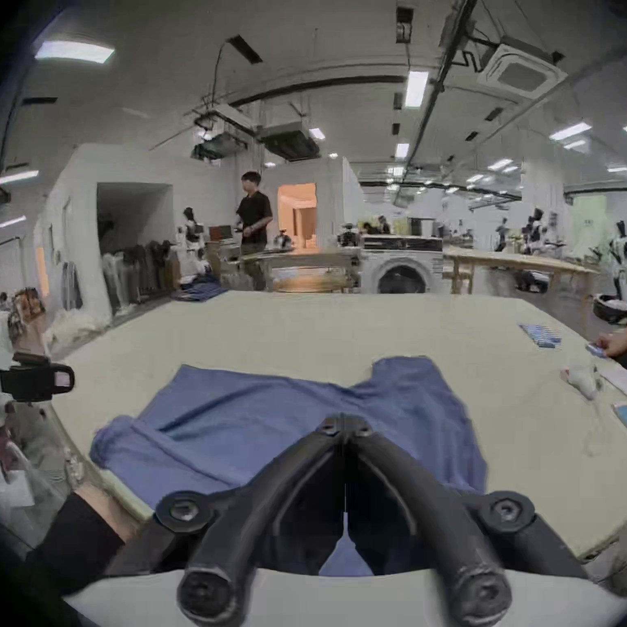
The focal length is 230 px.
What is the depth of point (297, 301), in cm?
108.0
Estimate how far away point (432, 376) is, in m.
0.447
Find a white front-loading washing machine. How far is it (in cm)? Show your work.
Pixel: (398, 264)
Edge pixels: (360, 264), (442, 264)
Size in pixels = 442 - 360 = 82 px
True size ≈ 58.5 cm
Depth = focal length * true size / size in pixels = 230 * 58.5 / 82 = 164.1 cm
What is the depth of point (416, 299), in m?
1.055
